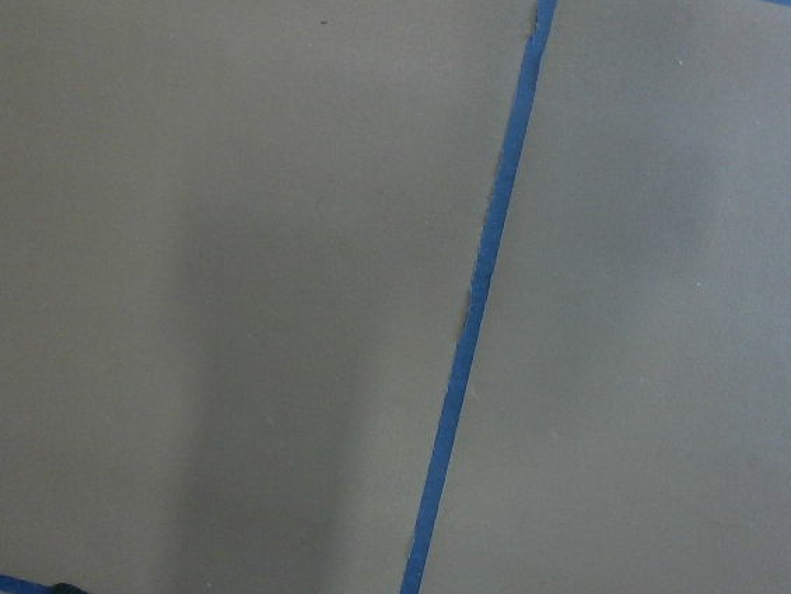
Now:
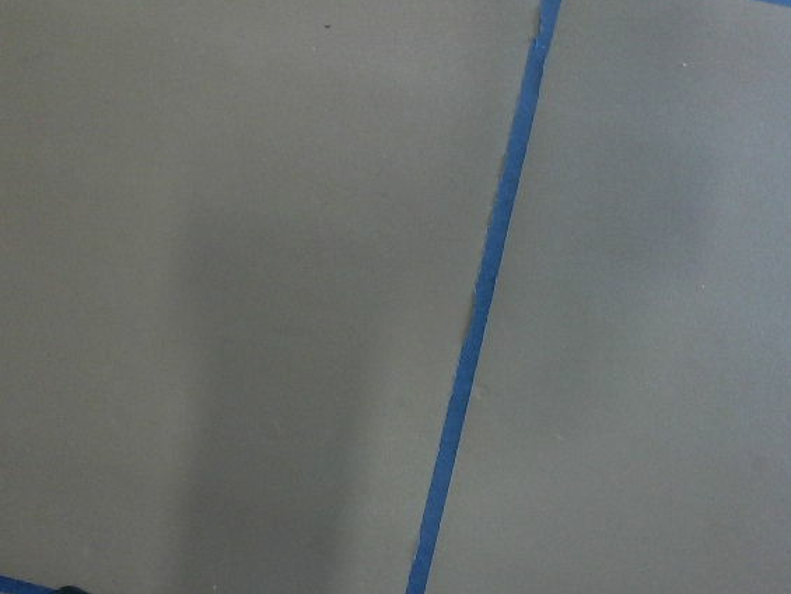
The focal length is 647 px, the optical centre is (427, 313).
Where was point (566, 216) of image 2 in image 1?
[562, 213]
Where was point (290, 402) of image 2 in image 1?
[285, 399]
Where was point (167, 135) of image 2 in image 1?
[162, 131]
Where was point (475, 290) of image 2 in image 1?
[471, 288]
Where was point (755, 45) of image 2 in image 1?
[751, 43]
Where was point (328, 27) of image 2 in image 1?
[324, 23]
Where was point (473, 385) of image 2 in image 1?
[469, 383]
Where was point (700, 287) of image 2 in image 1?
[696, 285]
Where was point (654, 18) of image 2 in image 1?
[650, 16]
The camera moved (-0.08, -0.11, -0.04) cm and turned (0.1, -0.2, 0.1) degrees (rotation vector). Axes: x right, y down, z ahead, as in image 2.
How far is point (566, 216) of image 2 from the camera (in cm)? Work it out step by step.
Same point in image 1: (562, 213)
Lens distortion: small
Corrected for the turn = (562, 213) rotated by (-0.1, 0.2, -0.1) degrees = (564, 214)
Parallax in x = 564 - 566 = -2 px, too small to triangulate
Depth: about 33.4 cm
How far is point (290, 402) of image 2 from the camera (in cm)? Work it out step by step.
Same point in image 1: (285, 399)
Lens distortion: small
Corrected for the turn = (285, 399) rotated by (-0.1, 0.2, -0.1) degrees = (287, 400)
Parallax in x = 287 - 290 = -3 px, too small to triangulate
Depth: about 34.9 cm
